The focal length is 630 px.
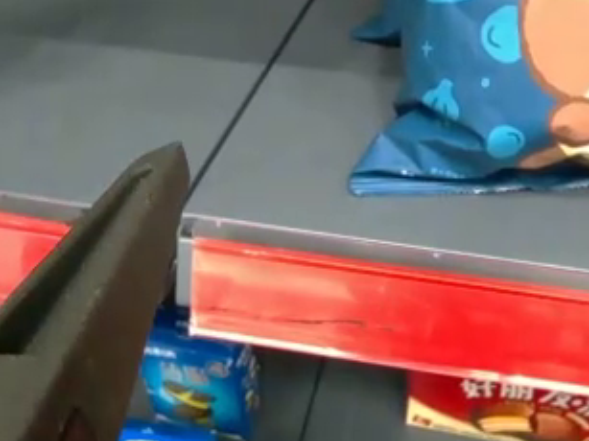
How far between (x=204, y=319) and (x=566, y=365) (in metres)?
0.141

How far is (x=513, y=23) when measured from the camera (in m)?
0.212

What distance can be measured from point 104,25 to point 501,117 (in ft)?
0.862

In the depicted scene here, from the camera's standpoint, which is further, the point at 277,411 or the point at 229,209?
the point at 277,411

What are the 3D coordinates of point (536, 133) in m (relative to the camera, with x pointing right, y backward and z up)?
(0.089, -0.220, 0.032)

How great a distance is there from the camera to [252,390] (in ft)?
1.921

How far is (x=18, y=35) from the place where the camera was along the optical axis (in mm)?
379

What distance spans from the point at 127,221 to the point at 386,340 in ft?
0.518

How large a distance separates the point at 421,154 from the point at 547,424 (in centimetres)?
40.3

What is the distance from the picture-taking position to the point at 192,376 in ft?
1.801

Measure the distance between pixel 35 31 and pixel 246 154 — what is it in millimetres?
181

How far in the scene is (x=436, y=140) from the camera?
240mm

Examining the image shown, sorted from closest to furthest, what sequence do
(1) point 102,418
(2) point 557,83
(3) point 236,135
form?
1. (1) point 102,418
2. (2) point 557,83
3. (3) point 236,135

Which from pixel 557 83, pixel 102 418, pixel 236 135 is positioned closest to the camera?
pixel 102 418

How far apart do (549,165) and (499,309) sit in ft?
0.202

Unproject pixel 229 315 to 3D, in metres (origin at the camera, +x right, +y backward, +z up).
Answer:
(-0.024, -0.257, -0.037)

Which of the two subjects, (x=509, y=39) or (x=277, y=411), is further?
(x=277, y=411)

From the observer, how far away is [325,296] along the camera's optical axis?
0.795 ft

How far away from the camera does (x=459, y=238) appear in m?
0.233

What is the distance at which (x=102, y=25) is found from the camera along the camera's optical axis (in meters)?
0.387

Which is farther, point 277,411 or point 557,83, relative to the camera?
point 277,411

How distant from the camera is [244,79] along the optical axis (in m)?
0.333

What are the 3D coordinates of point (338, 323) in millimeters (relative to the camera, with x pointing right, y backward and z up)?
(18, -244, -39)
